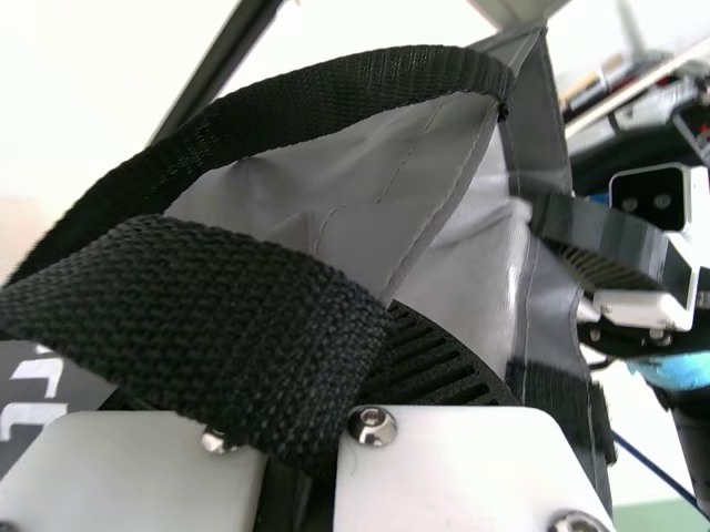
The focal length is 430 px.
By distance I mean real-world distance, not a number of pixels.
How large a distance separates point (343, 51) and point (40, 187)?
1.257ft

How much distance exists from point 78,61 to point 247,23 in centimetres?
15.2

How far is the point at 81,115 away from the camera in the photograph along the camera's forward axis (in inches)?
16.75

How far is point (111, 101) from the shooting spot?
424mm

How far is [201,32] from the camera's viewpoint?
0.395 metres

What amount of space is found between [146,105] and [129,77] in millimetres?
45

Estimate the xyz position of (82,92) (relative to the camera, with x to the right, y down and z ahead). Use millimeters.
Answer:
(-255, -156, 401)

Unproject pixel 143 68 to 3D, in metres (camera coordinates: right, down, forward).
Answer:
(-0.200, -0.180, 0.405)

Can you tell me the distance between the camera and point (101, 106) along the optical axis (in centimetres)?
42.5

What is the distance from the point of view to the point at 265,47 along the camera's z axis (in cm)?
44.1

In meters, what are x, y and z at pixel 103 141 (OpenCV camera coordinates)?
(-0.276, -0.129, 0.471)

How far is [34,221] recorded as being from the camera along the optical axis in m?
0.491

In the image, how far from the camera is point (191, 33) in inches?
15.41

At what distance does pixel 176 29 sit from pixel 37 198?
28.1 cm

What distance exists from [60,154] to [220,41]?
0.217m

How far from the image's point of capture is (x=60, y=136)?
439mm

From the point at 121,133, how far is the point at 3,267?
186mm

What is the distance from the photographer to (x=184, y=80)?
0.439 metres
